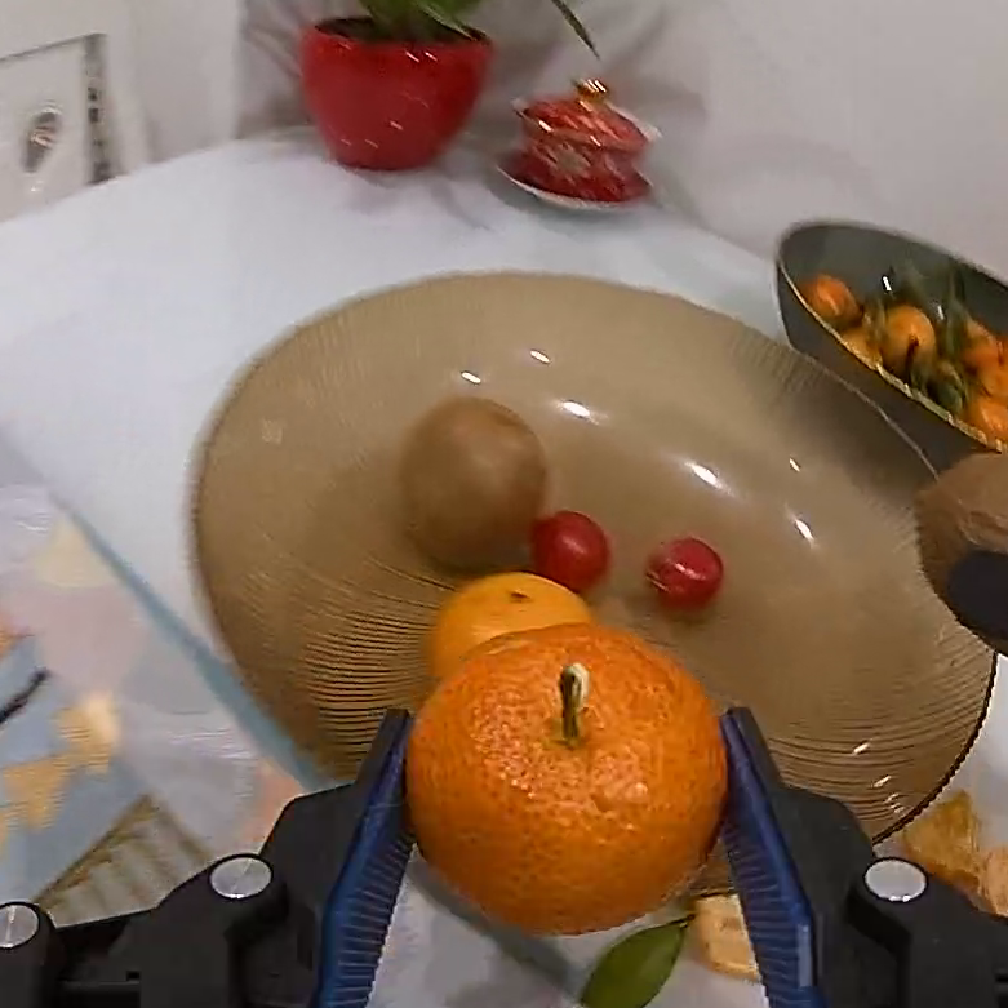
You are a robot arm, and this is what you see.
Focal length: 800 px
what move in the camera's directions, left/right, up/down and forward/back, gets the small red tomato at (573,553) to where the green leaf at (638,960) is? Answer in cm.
right: 1.8, down: 11.9 and back: 8.6
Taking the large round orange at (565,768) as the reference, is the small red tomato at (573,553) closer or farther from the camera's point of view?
farther
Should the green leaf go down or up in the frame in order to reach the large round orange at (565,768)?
up
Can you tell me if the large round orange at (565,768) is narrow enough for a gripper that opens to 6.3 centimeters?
yes
